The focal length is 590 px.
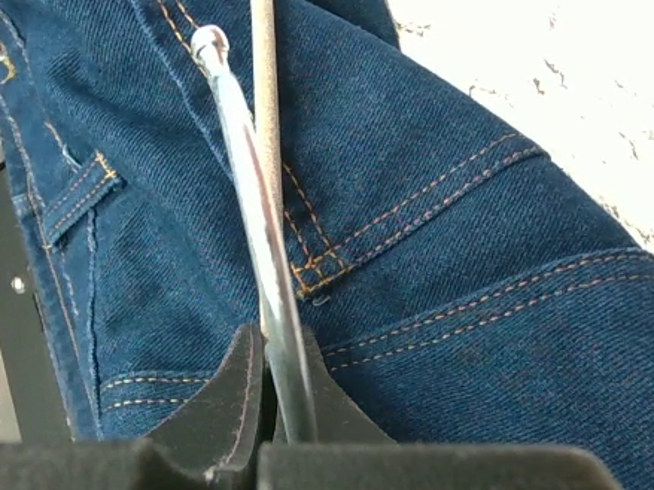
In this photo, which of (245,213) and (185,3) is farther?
(185,3)

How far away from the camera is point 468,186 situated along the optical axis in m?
0.150

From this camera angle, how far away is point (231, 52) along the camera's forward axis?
0.164 meters

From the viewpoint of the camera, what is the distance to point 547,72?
0.189 m

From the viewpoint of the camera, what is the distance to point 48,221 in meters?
0.194

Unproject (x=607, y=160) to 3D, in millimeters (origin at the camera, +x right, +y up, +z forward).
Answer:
(84, 25, 178)

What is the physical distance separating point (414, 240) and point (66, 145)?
0.118m

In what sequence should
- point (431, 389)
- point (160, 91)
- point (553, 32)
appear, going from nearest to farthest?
point (431, 389), point (160, 91), point (553, 32)

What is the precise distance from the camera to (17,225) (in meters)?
0.389

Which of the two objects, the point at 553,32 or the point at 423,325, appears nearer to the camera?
the point at 423,325

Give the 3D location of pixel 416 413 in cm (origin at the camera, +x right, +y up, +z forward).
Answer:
(2.2, -4.1, 14.1)

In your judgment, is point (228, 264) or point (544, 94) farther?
point (544, 94)

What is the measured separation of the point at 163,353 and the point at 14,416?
11.54 inches

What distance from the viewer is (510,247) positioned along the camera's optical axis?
0.471 feet

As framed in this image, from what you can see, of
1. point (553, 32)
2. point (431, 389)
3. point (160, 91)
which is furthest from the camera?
point (553, 32)

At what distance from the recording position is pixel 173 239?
16.7 centimetres

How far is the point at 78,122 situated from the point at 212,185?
0.051 meters

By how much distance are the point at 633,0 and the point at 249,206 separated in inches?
5.11

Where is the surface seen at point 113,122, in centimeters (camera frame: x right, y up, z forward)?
(-6.2, 3.5, 16.8)

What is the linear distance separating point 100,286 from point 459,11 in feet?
0.499

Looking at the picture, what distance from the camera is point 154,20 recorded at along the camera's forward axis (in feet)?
0.521

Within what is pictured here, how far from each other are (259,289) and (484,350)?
0.055 m

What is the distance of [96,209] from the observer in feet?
0.595
